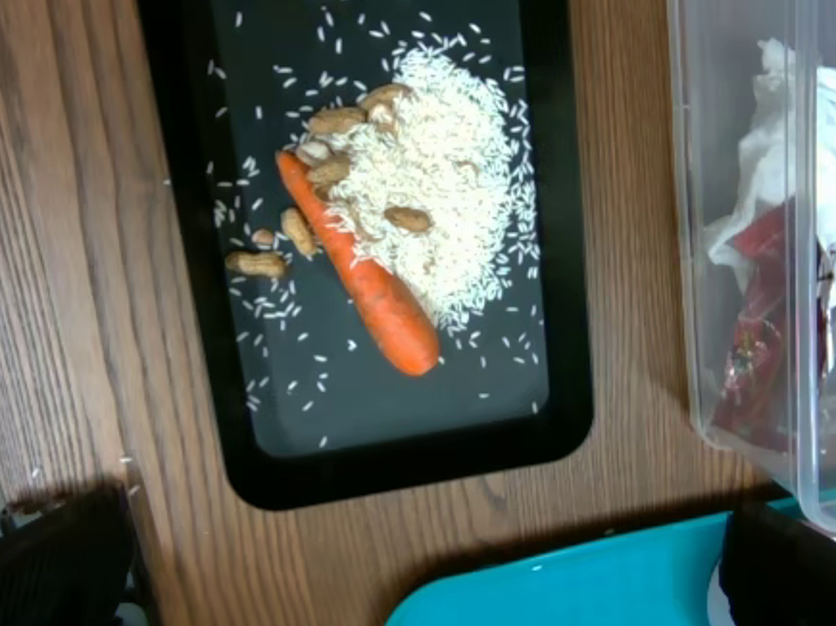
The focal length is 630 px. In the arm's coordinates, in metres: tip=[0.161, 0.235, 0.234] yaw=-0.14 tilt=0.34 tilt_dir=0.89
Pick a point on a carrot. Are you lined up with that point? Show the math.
Carrot: at (398, 325)
Where the gripper would land: (345, 296)
Error right in the picture ≈ 0.026 m
Error up in the picture ≈ -0.012 m
Picture right, in the arm's axes = (cos(yaw), sin(yaw)) = (cos(-0.14), sin(-0.14)) = (0.990, -0.140)
Picture up, in the arm's axes = (-sin(yaw), cos(yaw)) = (0.140, 0.990)
Move = error right × picture right + error up × picture up = 0.026 × (0.990, -0.140) + (-0.012) × (0.140, 0.990) = (0.024, -0.016) m
Target = tip + move = (0.161, 0.235) + (0.024, -0.016) = (0.185, 0.219) m
Length of the move = √(0.024² + (-0.016)²) = 0.029 m
Lined up (within 0.02 m)? 0.029 ≥ 0.02, so no
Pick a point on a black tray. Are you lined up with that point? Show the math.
Black tray: at (394, 431)
Where the gripper would land: (345, 296)
Error right in the picture ≈ 0.027 m
Error up in the picture ≈ -0.076 m
Picture right, in the arm's axes = (cos(yaw), sin(yaw)) = (cos(-0.14), sin(-0.14)) = (0.990, -0.140)
Picture up, in the arm's axes = (-sin(yaw), cos(yaw)) = (0.140, 0.990)
Move = error right × picture right + error up × picture up = 0.027 × (0.990, -0.140) + (-0.076) × (0.140, 0.990) = (0.016, -0.079) m
Target = tip + move = (0.161, 0.235) + (0.016, -0.079) = (0.177, 0.156) m
Length of the move = √(0.016² + (-0.079)²) = 0.081 m
Lined up (within 0.02 m)? 0.081 ≥ 0.02, so no
